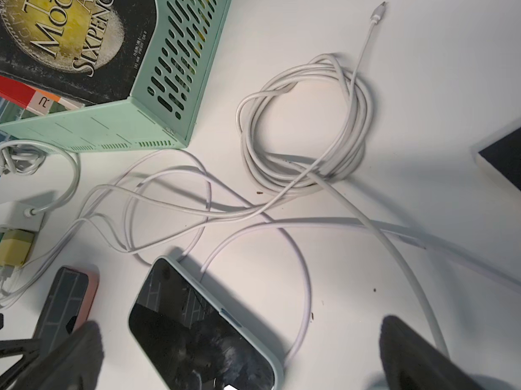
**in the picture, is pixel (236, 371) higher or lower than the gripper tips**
lower

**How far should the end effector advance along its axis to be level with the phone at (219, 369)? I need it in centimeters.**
6.2

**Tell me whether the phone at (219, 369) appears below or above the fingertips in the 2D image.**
below

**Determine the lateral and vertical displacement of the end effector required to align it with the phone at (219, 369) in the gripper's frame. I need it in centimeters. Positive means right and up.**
-1.2, -12.9

